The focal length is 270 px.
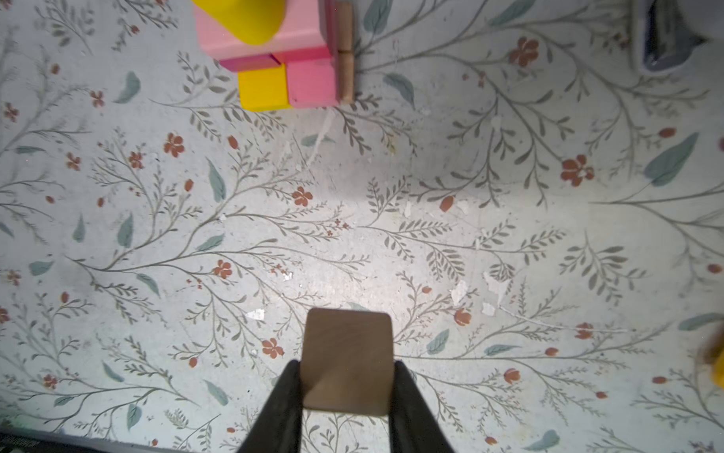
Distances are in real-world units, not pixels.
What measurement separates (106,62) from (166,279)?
0.526 ft

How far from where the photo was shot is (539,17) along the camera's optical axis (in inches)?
6.29

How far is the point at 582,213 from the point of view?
0.179 m

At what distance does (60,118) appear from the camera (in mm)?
196

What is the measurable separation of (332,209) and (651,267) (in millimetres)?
212

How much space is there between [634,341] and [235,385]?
1.007 feet

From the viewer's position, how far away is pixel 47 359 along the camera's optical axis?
0.806ft

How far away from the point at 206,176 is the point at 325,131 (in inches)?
3.82

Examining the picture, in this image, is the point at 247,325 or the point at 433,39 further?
the point at 247,325

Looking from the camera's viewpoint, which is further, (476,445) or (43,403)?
(43,403)

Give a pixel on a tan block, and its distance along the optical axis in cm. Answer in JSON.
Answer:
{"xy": [347, 345], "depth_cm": 8.8}

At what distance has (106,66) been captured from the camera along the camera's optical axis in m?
0.185

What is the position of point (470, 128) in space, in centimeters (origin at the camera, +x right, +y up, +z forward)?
(6.9, 5.9, 17.4)

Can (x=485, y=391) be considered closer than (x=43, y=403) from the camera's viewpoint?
Yes

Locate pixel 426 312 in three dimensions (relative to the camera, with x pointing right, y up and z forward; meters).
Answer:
(0.047, -0.060, 0.202)

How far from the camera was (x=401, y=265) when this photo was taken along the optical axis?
19.7 centimetres

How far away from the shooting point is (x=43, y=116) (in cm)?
19.6

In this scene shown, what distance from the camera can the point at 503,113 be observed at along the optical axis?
17.1 centimetres
